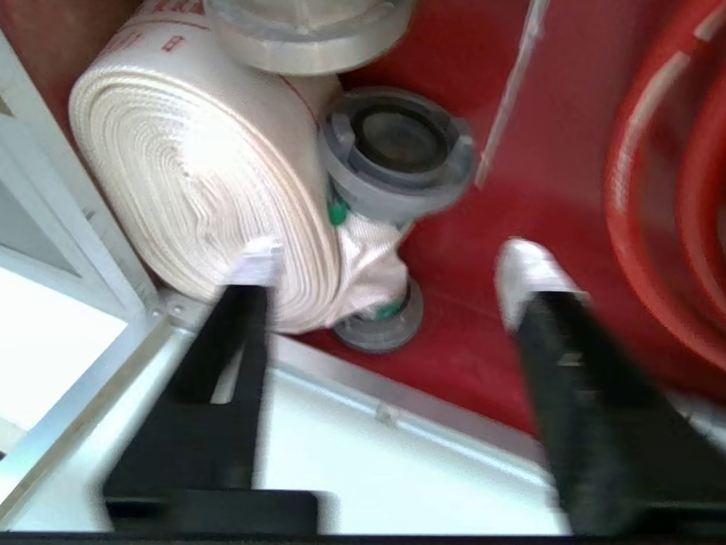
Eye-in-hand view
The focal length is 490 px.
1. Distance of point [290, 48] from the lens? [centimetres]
23.3
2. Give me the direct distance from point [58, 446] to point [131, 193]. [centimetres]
22.3
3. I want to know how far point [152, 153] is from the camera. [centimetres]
32.9
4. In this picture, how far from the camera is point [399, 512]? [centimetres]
41.6
